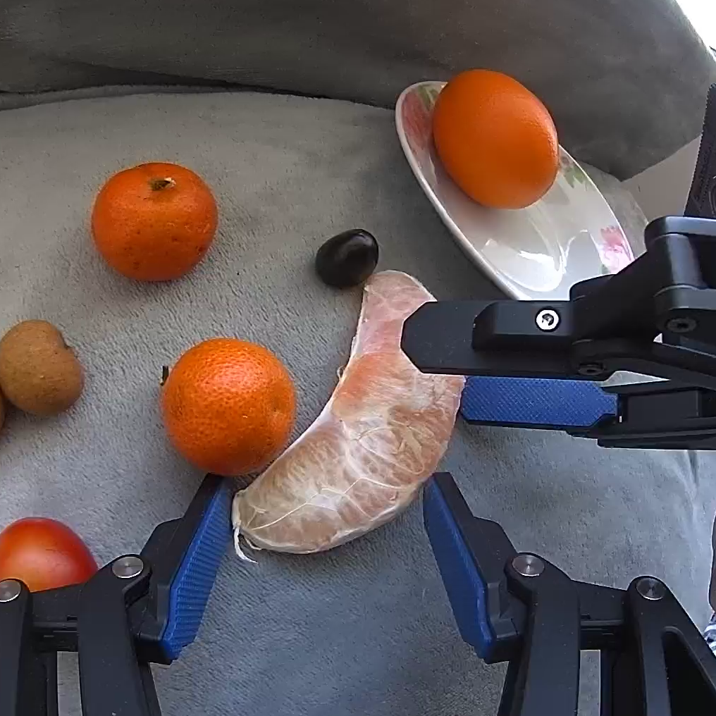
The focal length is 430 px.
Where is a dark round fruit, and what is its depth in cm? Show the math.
Position in the image: (344, 259)
Endpoints: (317, 274), (378, 244)
Size in pixels = sqrt((378 - 317)^2 + (274 - 244)^2) = 68 px
Physical size ≈ 2.5 cm
Depth = focal length * physical size / size in pixels = 430 * 2.5 / 68 = 15.8 cm
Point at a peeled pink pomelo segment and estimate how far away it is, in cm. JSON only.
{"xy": [380, 435], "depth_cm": 12.2}
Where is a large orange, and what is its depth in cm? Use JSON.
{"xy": [493, 132], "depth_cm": 16.7}
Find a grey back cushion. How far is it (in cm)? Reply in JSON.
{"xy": [356, 2], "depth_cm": 14.7}
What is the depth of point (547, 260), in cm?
22.5
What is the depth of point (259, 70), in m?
0.177
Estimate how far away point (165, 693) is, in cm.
9.0
